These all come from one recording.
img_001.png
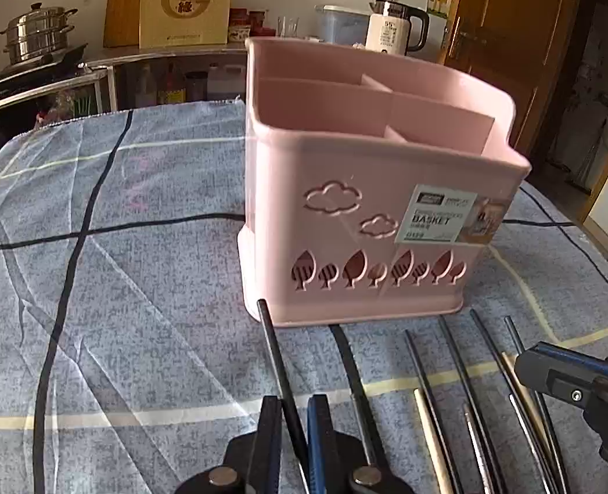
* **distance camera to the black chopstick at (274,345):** 0.178 meters
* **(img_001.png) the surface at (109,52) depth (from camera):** 1.000 meters
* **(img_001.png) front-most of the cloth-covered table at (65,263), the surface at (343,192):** The surface at (343,192)
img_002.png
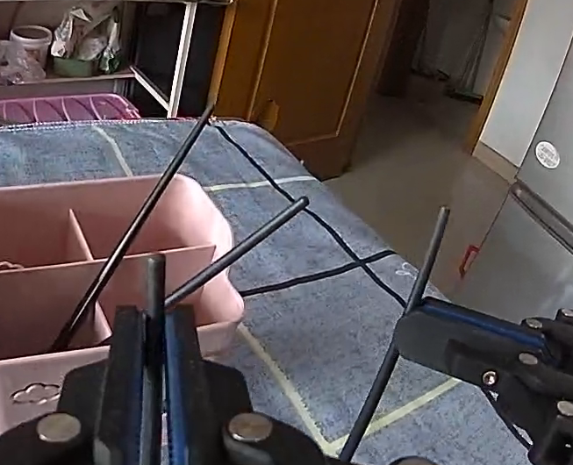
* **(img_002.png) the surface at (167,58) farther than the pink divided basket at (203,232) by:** 1.146 meters
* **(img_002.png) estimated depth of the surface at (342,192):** 2.156 meters
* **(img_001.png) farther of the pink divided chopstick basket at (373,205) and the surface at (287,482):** The pink divided chopstick basket at (373,205)
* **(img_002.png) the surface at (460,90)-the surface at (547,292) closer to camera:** The surface at (547,292)
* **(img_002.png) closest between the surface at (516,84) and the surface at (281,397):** The surface at (281,397)
